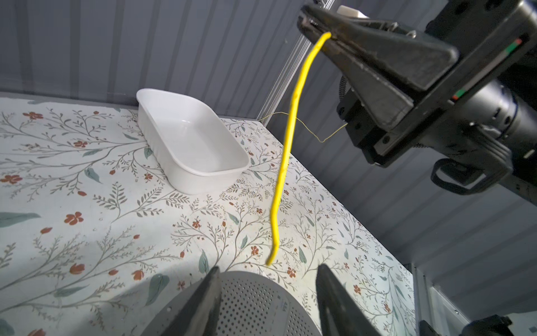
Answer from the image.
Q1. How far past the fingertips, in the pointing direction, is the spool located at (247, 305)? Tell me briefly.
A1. 0.052 metres from the fingertips.

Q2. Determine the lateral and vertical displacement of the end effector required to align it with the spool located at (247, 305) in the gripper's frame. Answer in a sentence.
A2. Go 0.021 metres to the left and 0.115 metres down.

